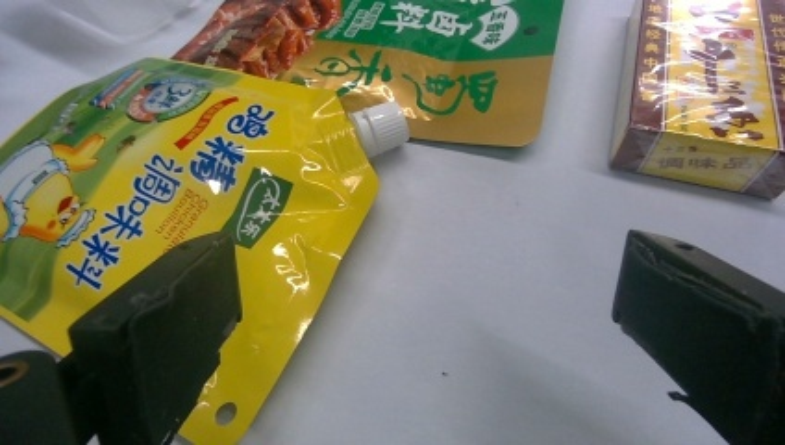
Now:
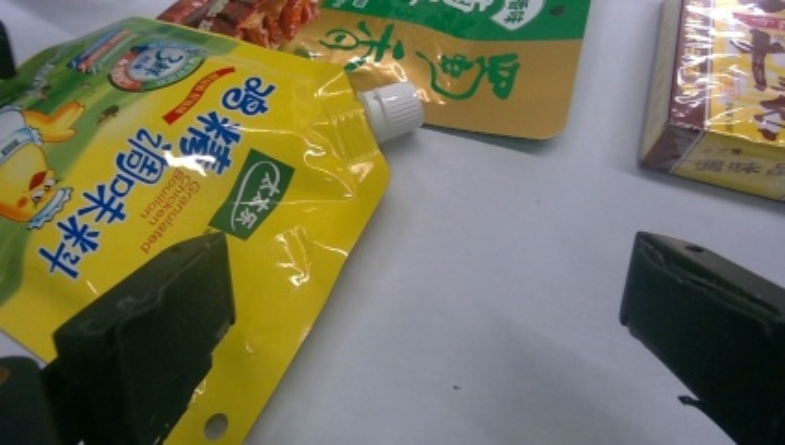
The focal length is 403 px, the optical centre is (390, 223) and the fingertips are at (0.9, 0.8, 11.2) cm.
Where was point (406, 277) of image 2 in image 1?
[396, 277]
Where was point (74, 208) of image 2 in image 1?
[97, 227]
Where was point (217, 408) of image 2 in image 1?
[227, 398]
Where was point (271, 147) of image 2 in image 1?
[271, 165]
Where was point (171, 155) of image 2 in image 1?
[183, 177]
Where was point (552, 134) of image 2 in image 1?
[527, 141]
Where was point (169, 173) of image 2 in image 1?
[181, 192]
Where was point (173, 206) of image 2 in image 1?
[184, 222]
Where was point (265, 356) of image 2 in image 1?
[269, 351]
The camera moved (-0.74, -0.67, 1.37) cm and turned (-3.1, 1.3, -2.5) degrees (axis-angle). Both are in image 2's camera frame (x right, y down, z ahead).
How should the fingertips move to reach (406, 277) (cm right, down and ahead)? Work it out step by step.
Match in image 1: (396, 277)
Lens distortion: small
Corrected for the turn = (396, 277) rotated by (3.1, -1.3, 2.5) degrees = (385, 255)
Disparity in y = 255 − 277 = -22 px
Pixels from centre = 255 − 223 = 32 px
Depth = (focal length × move down − pixels from centre × move ahead) / disparity = (403 × (-0.67) − 32 × 1.37) / (-22) = (-270.01 − 43.84) / (-22) = -313.85 / (-22) = 14.3 cm
Right of the camera = (x − centre x) × depth / focal length = (406 − 390) × 14.3 / 403 = 0.6 cm
Down from the camera = (y − centre y) × depth / focal length = (277 − 223) × 14.3 / 403 = 1.9 cm
From the fingertips = (right, down, depth) − fingertips = (0.6, 1.9, 14.3) − (0.9, 0.8, 11.2) = (-0.3, 1.1, 3.1) cm
If I closed now, would that point be between the fingertips? no
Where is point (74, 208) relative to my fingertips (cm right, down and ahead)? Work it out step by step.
Match in image 1: (97, 227)
Lens distortion: small
Corrected for the turn = (97, 227) rotated by (3.1, -1.3, 2.5) degrees = (83, 192)
Disparity in y = 192 − 208 = -16 px
Pixels from centre = 192 − 223 = -31 px
Depth = (focal length × move down − pixels from centre × move ahead) / disparity = (403 × (-0.67) − (-31) × 1.37) / (-16) = (-270.01 − (-42.47)) / (-16) = -227.54 / (-16) = 14.2 cm
Right of the camera ≈ -11.3 cm
Down from the camera ≈ -0.5 cm
From the fingertips = (right, down, depth) − fingertips = (-11.3, -0.5, 14.2) − (0.9, 0.8, 11.2) = (-12.2, -1.3, 3.0) cm
If I closed now, would that point be between the fingertips? no
